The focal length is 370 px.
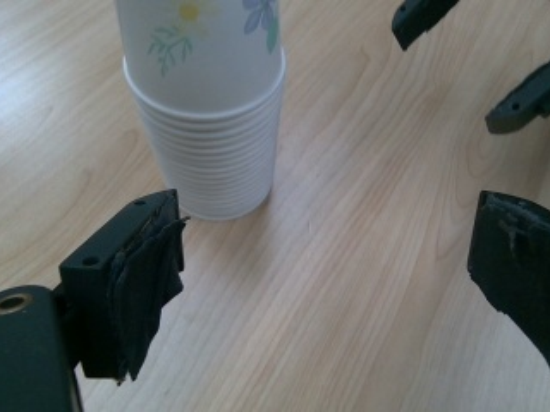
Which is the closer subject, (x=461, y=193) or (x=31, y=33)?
(x=461, y=193)

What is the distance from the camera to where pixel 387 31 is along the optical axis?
1.118ft

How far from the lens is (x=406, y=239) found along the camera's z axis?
0.24 m

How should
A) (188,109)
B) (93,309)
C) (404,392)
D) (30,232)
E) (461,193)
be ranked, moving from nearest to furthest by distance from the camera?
(93,309) < (188,109) < (404,392) < (30,232) < (461,193)

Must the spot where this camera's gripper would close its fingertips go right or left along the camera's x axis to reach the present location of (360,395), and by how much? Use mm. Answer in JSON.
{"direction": "right", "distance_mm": 31}

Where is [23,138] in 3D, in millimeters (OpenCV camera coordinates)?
(-172, -46, 260)

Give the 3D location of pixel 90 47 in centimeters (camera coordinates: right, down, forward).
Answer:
(-15.0, -12.9, 30.7)

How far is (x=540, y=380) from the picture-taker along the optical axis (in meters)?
0.20

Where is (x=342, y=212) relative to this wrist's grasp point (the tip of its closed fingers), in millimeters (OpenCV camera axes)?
(31, 2, 134)

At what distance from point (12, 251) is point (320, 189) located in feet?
0.62

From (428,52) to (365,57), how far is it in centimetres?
6.1

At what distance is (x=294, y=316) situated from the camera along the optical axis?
0.691ft

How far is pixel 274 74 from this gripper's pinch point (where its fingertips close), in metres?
0.08

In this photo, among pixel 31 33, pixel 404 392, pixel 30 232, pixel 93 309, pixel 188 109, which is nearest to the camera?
pixel 93 309

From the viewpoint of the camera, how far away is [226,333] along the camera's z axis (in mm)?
204

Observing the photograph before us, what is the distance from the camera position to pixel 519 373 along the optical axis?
0.20m

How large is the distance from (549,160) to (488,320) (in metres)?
0.15

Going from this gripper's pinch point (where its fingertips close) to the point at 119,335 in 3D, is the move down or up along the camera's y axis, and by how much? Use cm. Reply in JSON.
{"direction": "down", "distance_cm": 2.2}

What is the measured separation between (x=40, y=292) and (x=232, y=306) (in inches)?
5.96

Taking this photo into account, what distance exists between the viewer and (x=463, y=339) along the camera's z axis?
209mm

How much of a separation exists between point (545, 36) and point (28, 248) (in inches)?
18.46

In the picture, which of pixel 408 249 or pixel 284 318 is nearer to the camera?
pixel 284 318

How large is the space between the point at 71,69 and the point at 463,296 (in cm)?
32.4

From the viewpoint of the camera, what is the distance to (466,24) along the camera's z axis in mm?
354

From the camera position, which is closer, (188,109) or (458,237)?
(188,109)

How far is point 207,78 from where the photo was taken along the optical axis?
14.1cm

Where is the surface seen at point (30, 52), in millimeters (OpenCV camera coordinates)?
(-193, -122, 300)
